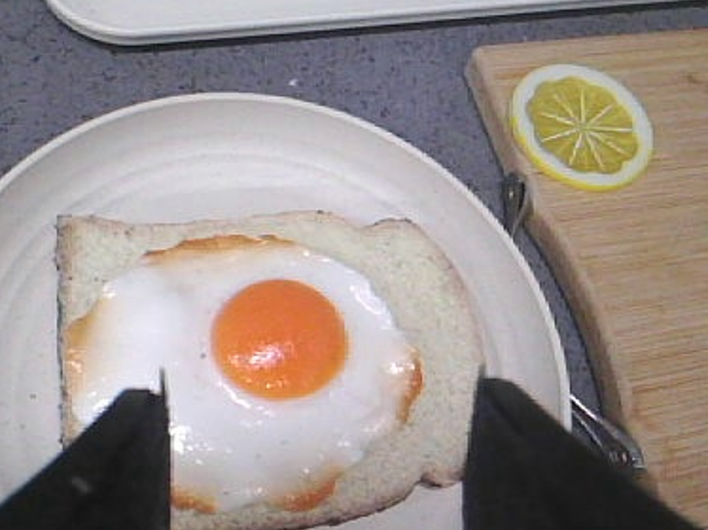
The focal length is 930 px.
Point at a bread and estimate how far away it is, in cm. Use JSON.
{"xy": [409, 269], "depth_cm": 31.1}
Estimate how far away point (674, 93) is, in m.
0.38
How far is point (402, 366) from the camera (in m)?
0.29
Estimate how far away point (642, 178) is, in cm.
35.7
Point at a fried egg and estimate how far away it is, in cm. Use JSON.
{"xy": [286, 364], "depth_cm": 27.9}
